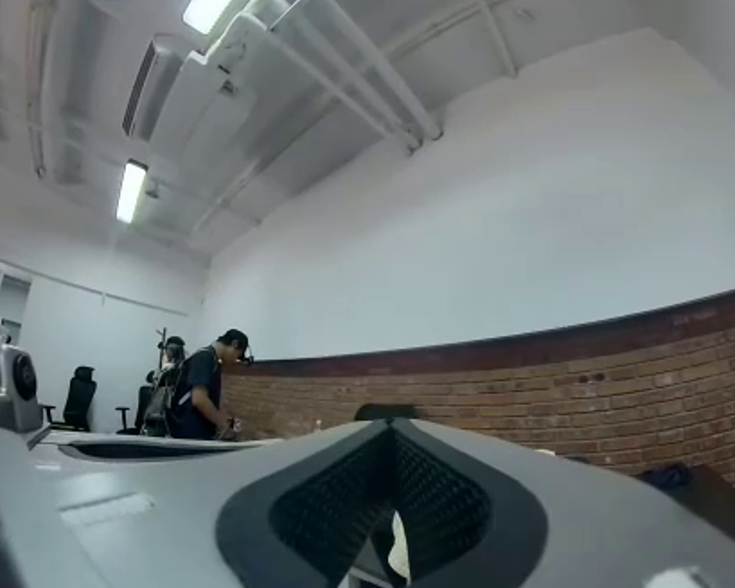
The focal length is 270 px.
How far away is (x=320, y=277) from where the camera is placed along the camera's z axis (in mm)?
2099

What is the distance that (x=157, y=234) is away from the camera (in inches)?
136.15

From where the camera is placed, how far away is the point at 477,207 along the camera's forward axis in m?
1.338

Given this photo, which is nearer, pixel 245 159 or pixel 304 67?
pixel 304 67

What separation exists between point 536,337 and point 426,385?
2.101ft

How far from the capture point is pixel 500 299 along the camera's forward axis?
1160 millimetres

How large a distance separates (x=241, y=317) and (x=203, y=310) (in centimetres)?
149.6

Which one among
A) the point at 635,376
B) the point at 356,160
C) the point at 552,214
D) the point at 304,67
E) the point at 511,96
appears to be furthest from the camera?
the point at 356,160

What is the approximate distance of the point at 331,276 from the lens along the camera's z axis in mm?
2012

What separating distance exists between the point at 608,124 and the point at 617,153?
0.195 metres

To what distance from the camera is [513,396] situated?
44.36 inches

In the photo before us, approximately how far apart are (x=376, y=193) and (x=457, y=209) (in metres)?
0.703

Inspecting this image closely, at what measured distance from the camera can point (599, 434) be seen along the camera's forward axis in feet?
2.721

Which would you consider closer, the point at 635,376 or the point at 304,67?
the point at 635,376

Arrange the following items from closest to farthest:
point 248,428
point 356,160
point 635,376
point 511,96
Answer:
1. point 635,376
2. point 511,96
3. point 356,160
4. point 248,428

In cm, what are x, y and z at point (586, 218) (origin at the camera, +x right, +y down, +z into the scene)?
(95.7, -33.4, 95.0)

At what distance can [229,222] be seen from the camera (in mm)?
3201

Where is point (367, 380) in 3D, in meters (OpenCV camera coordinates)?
(-0.005, 0.561, 1.727)

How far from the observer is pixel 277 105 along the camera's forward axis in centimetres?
182.1

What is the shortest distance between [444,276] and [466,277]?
0.123 meters

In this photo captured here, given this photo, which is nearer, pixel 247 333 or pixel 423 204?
pixel 423 204

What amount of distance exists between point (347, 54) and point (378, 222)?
3.759ft

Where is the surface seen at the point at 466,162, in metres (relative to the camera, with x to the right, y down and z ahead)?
(0.575, -0.782, 1.445)
